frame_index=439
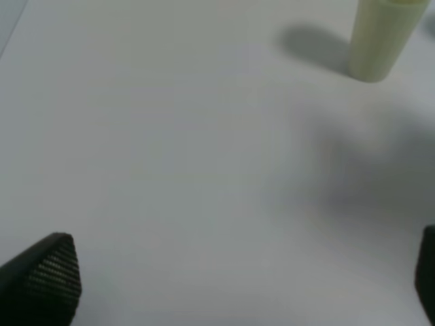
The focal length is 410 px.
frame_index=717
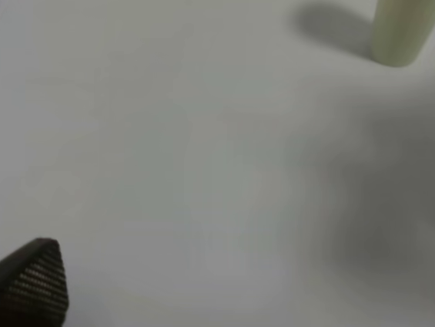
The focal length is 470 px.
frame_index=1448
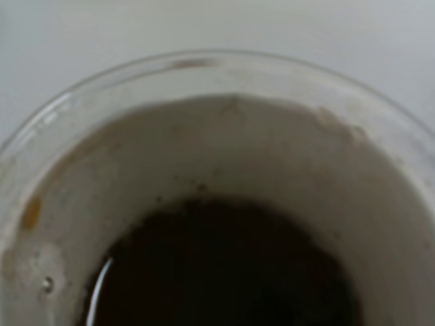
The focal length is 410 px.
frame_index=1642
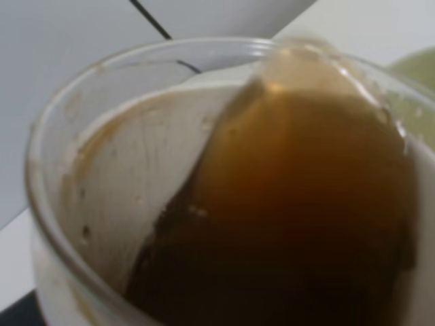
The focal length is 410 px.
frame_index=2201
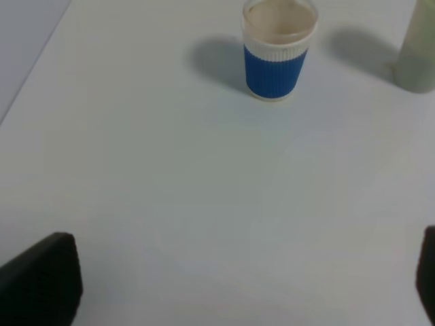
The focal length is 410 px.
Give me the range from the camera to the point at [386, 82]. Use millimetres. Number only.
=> 500
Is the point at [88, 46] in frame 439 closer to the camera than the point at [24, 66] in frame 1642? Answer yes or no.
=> no
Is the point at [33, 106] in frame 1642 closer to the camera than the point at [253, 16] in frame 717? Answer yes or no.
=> yes
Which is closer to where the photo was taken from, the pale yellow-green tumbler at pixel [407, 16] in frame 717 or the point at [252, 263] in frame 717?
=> point at [252, 263] in frame 717
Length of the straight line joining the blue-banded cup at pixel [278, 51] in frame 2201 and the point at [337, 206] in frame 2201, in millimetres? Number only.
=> 163
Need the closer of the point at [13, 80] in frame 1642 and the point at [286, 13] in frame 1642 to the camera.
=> point at [13, 80] in frame 1642
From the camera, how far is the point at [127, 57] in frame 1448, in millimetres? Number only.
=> 230
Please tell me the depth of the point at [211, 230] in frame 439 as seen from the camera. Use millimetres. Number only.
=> 351
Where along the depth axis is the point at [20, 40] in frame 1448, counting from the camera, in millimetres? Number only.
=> 238
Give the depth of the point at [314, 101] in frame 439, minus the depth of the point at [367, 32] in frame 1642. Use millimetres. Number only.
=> 167
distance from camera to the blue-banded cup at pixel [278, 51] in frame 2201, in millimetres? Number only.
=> 415
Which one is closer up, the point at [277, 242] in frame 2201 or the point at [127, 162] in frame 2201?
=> point at [277, 242] in frame 2201
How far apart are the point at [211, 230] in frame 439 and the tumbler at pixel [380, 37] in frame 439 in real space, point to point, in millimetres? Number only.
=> 242
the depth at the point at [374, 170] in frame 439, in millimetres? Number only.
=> 387
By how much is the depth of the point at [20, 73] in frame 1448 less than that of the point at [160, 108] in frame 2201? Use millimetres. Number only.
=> 265
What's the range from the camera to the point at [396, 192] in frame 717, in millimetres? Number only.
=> 371
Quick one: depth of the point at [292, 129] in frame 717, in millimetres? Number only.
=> 415
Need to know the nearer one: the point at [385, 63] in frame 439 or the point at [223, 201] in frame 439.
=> point at [223, 201] in frame 439
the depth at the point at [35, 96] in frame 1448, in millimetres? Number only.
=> 204
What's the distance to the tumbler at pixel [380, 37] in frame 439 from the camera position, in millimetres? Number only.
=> 396
